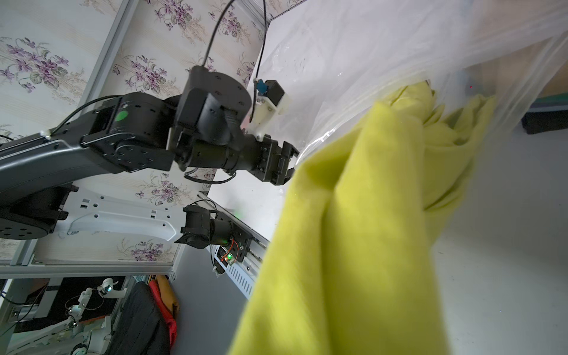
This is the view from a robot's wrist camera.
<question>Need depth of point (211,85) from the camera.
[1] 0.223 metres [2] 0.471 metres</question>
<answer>[1]</answer>
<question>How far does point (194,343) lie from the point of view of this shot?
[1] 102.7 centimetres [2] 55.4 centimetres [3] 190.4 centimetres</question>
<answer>[2]</answer>
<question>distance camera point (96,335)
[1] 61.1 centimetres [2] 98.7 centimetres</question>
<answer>[2]</answer>
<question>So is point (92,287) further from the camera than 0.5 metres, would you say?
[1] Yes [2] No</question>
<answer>[1]</answer>
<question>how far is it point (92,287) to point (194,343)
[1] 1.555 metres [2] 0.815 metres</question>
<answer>[2]</answer>
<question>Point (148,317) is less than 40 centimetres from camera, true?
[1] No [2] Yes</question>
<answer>[1]</answer>
